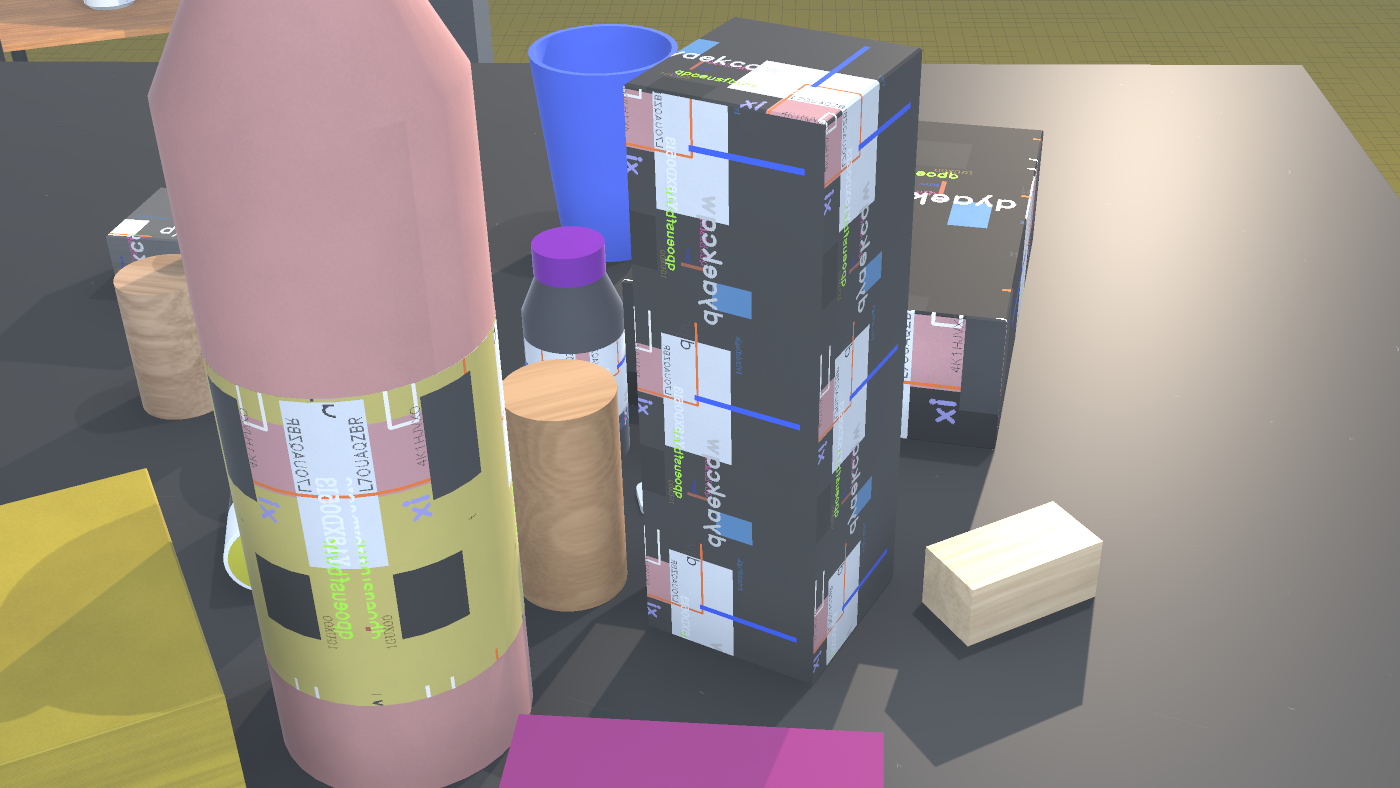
> Distance from camera: which is greater, the box near (771, 332) or the cylinder near (163, 337)?
(A) the box
(B) the cylinder
B
> Need depth of the cup near (592, 120) from the camera.
(A) 2551 mm
(B) 804 mm
(C) 1182 mm
(D) 1737 mm
B
> Can you measure the cup near (592, 120) to the box near (771, 332)?
(A) 331 mm
(B) 492 mm
(C) 223 mm
(D) 730 mm
A
